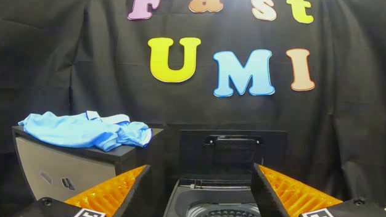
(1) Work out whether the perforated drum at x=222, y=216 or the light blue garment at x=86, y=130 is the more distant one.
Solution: The perforated drum is further away.
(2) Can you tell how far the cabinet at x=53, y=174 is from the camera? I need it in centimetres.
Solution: It's roughly 38.1 cm from the lens.
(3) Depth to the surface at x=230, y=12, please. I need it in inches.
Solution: I'd estimate 45.4 in.
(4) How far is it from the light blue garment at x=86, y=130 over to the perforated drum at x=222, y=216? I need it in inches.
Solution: Just about 21.1 in.
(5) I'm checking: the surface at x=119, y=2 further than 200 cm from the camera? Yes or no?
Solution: no
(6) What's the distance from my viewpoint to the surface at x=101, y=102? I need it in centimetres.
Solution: About 115.8 cm.
